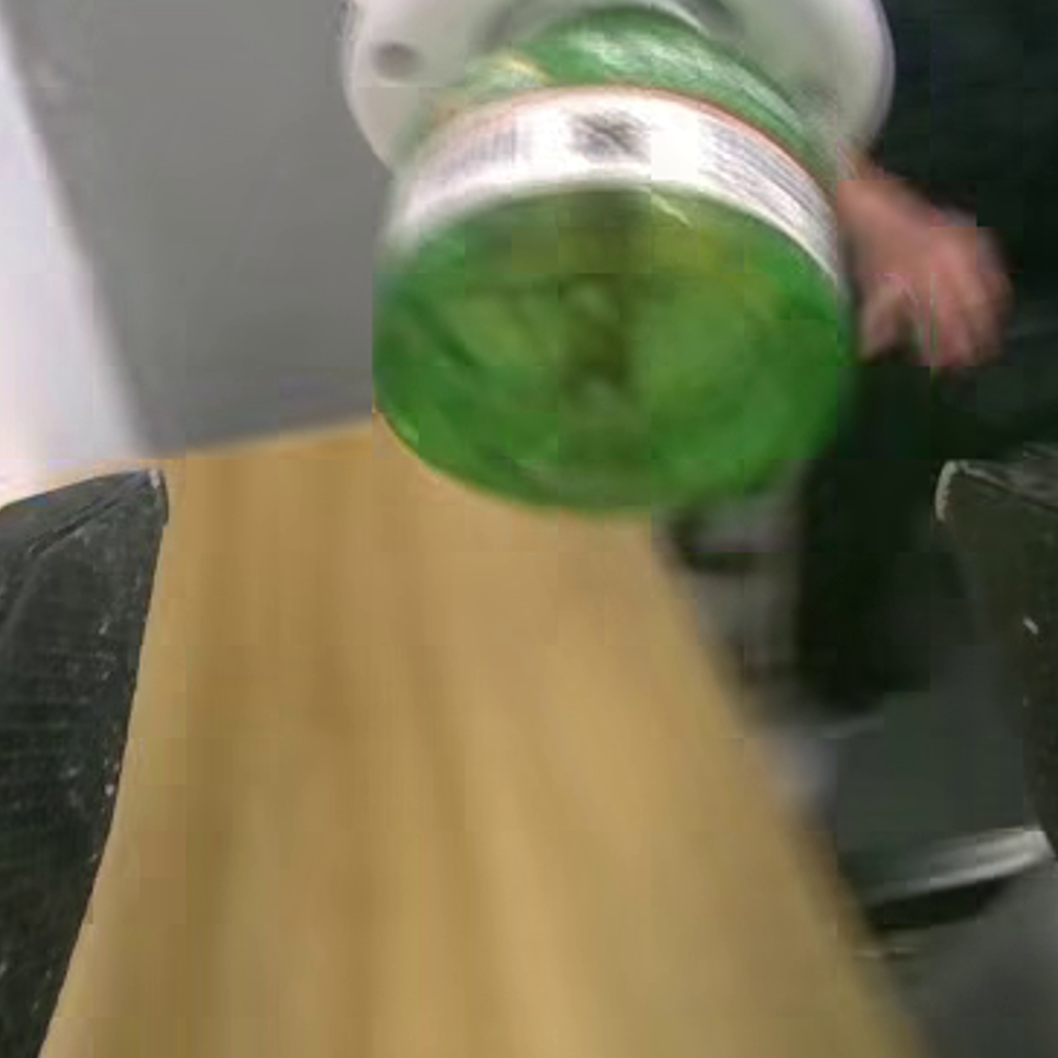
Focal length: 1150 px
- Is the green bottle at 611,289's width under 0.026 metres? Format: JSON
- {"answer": false}
